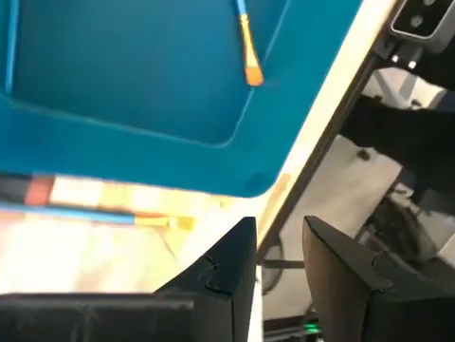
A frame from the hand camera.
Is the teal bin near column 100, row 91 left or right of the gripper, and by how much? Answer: left 11.4 cm
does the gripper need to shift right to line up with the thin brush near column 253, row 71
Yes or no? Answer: no
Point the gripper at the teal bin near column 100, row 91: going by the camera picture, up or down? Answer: up
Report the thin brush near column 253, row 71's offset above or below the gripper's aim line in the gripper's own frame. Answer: up 4.8 cm
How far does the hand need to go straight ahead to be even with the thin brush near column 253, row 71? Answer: 15.9 cm
